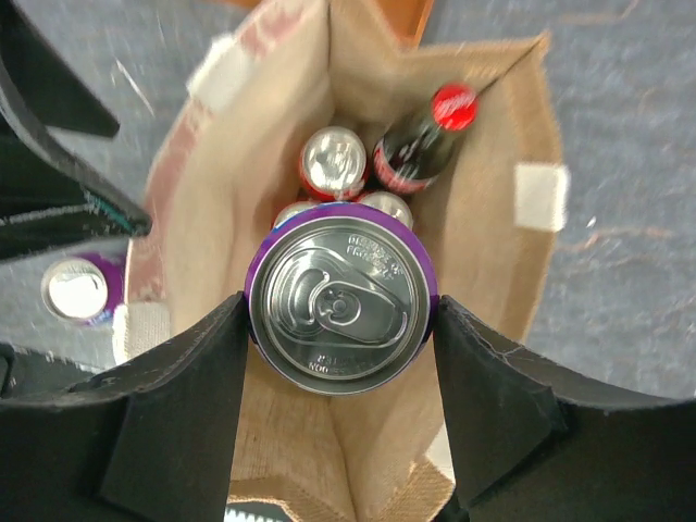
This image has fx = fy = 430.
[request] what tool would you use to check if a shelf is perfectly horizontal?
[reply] a spirit level
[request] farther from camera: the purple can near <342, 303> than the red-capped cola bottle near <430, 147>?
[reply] No
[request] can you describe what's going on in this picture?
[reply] a black gripper is holding a purple-rimmed drink can above an open tan bag. inside the bag are a few more cans and a bottle with a red cap. another can lies outside the bag on a grey, marked surface.
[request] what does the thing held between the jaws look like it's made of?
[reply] metal, probably aluminum
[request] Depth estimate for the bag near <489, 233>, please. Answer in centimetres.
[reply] ~28.8 centimeters
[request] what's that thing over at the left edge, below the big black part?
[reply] a purple drink can
